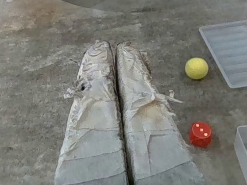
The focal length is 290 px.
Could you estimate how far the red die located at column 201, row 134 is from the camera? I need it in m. Approximately 0.696 meters.
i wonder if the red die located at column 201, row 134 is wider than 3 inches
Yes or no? No.
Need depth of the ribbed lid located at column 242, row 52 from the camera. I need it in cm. Approximately 91.0 centimeters.
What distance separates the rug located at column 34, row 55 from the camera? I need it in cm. Approximately 101.8 centimeters.
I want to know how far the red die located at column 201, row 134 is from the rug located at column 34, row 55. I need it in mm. Approximately 607 millimeters.
